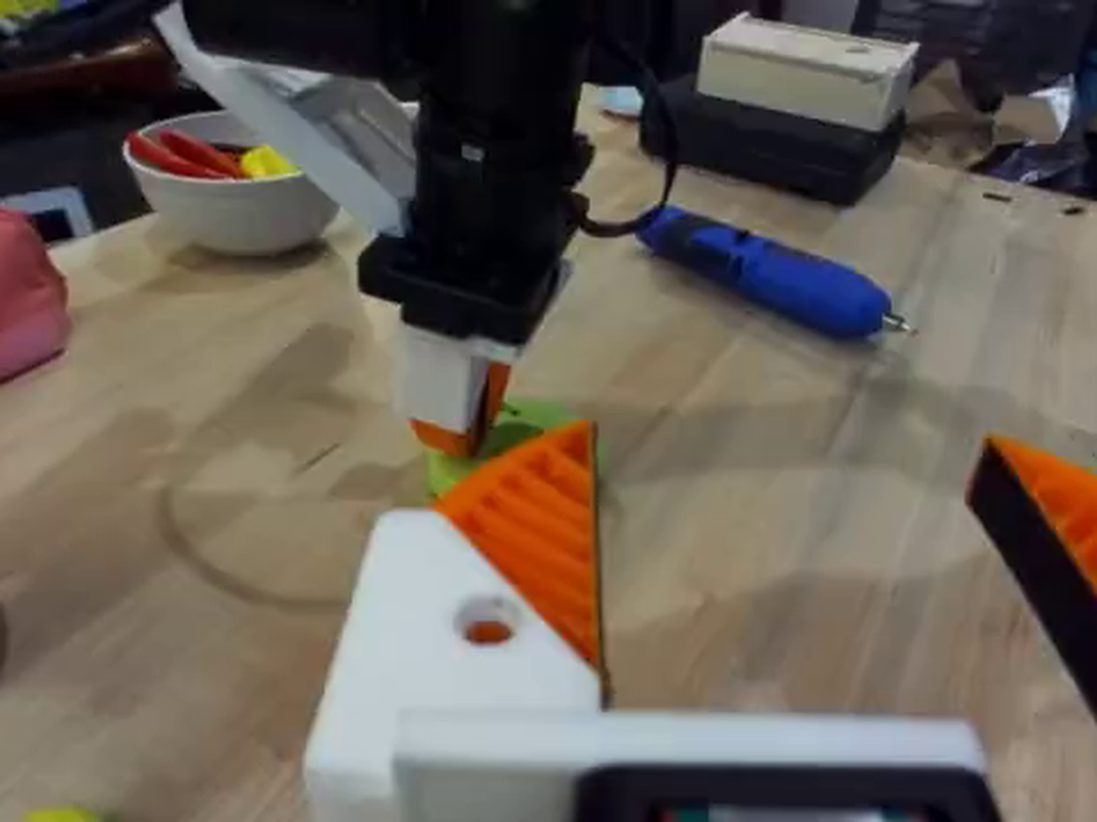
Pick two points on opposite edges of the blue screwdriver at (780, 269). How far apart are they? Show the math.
True span ≈ 4.4 cm
Edge pixels: (765, 307), (789, 248)
Apparent span = sqrt((789 - 765)^2 + (307 - 248)^2) = 64 px
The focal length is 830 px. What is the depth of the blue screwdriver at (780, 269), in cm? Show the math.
Depth = focal length * true span / apparent span = 830 * 4.4 / 64 = 57.1 cm
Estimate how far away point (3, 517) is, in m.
0.38
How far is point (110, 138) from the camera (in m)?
3.09
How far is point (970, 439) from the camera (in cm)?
49.5
